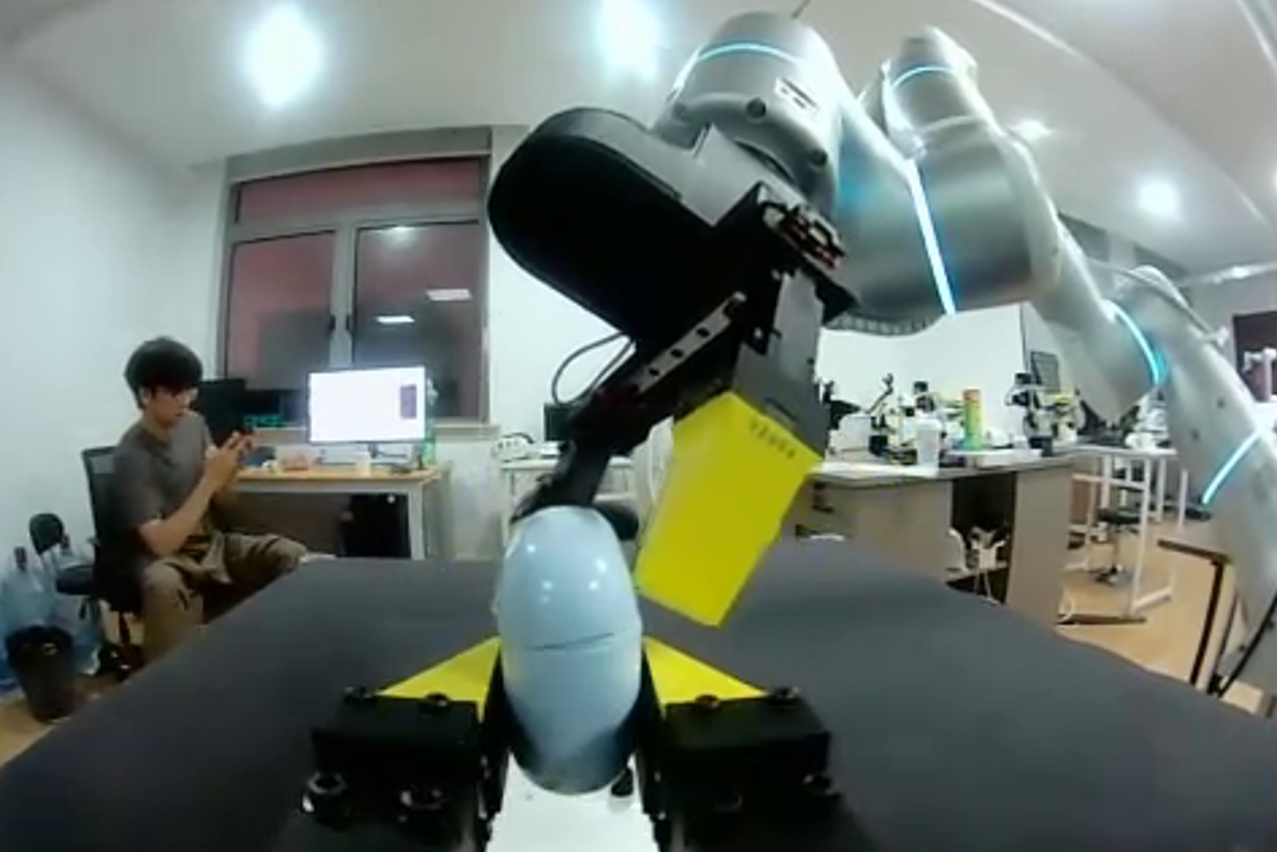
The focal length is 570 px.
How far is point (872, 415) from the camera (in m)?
2.244
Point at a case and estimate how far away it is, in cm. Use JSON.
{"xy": [569, 647], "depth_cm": 9.2}
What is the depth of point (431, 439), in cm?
245.8
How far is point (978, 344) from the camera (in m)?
2.696
